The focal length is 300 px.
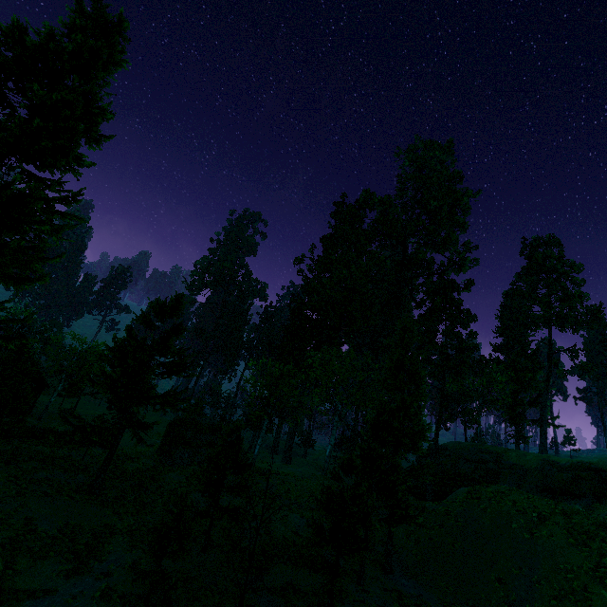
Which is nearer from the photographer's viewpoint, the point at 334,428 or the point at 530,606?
the point at 530,606

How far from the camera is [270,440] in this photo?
6981 centimetres

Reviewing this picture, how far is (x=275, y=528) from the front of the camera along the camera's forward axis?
61.9 ft

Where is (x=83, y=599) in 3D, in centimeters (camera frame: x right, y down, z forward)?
(-788, 1064, 1090)

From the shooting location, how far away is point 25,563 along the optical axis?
13055mm

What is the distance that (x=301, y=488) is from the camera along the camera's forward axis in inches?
1072

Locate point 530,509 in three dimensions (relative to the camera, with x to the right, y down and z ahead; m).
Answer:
(13.34, 12.12, 17.83)

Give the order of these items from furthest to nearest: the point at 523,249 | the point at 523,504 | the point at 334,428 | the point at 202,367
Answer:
the point at 202,367, the point at 523,249, the point at 334,428, the point at 523,504

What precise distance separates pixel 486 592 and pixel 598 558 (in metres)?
5.79

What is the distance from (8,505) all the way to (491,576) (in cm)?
2637

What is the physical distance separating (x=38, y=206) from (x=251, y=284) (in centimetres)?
6559

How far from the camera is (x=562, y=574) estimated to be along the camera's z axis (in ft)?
46.5

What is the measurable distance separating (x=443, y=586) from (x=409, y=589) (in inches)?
97.0

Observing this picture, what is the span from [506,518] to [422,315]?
2858 centimetres

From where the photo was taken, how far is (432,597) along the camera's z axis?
16.7m

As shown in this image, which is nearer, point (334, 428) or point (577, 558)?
point (577, 558)

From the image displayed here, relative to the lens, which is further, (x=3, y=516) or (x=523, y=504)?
(x=523, y=504)

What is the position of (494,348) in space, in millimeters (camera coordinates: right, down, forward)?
(34082, 8034, 54125)

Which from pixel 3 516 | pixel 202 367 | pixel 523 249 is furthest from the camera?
pixel 202 367

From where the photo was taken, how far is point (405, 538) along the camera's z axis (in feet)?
72.0

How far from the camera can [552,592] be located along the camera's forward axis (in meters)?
14.0

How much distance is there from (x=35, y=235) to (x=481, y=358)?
45.9 m

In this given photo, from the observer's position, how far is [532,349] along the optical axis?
54594mm
